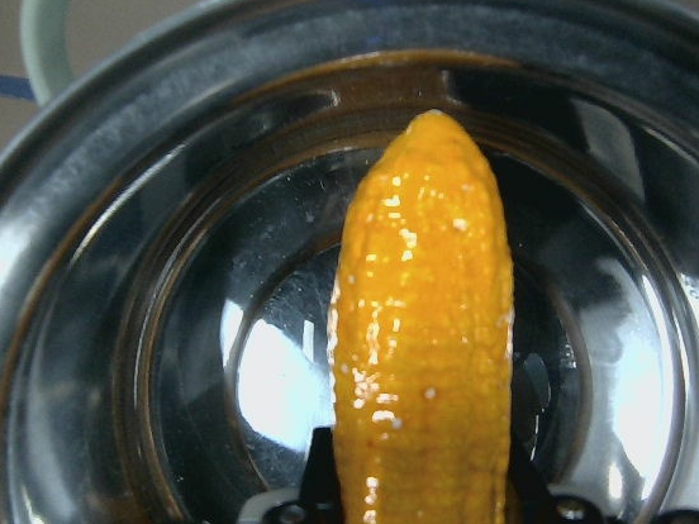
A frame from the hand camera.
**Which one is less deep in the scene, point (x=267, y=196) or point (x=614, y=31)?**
point (x=614, y=31)

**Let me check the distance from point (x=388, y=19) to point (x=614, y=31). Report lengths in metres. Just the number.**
0.054

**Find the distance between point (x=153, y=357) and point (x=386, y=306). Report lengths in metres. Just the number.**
0.110

